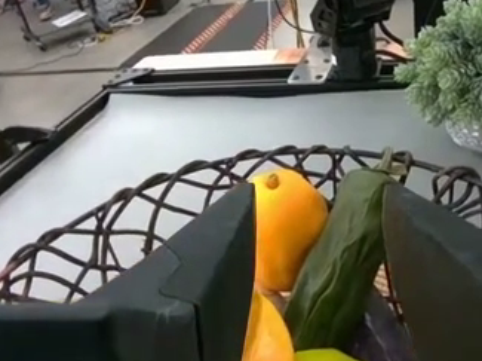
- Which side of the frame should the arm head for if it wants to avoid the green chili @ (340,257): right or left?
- Left
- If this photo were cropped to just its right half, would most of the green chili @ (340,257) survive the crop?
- Yes
